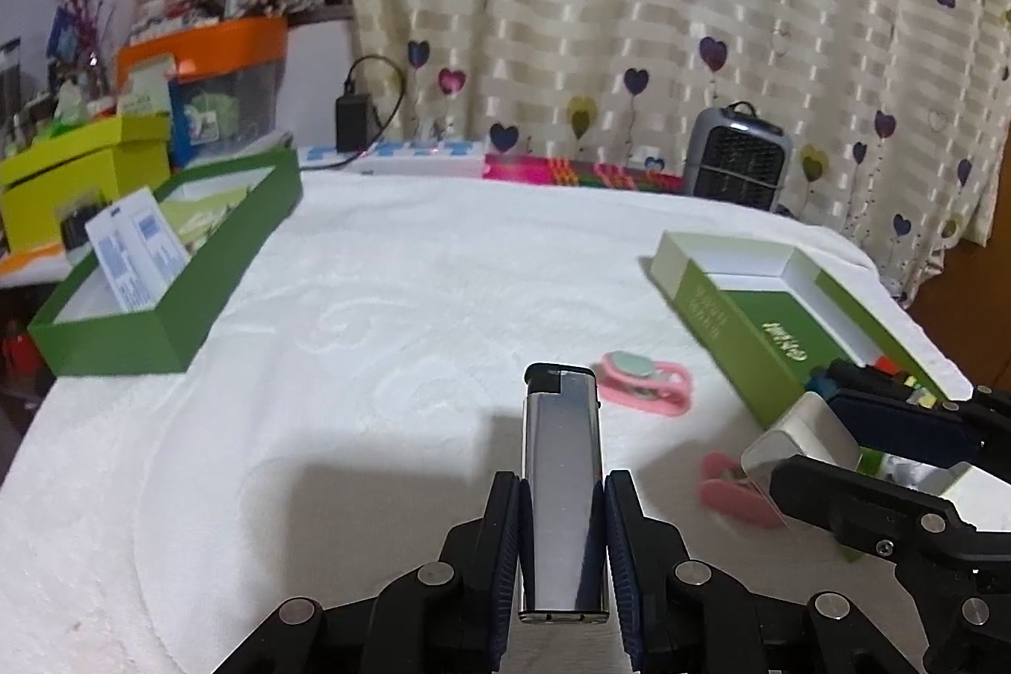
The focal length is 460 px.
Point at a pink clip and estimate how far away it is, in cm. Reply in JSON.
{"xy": [640, 382], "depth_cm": 22.0}
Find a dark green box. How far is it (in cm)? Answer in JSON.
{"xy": [162, 339], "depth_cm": 16.9}
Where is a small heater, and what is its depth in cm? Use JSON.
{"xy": [739, 157], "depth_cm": 43.6}
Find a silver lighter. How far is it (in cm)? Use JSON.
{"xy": [560, 457], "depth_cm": 12.2}
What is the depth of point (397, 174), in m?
0.438
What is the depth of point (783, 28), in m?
0.566
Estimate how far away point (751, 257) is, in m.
0.347
